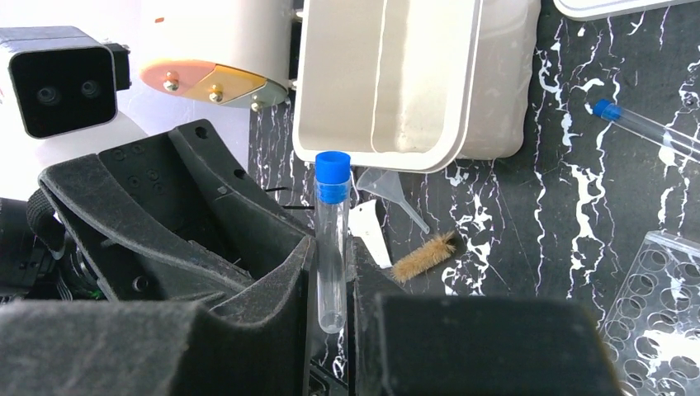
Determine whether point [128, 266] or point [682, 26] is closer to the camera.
The closer one is point [128, 266].

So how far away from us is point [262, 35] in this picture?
Maybe 55.7 cm.

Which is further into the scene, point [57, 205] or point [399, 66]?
Looks like point [399, 66].

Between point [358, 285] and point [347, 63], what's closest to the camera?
Point [358, 285], by the look of it.

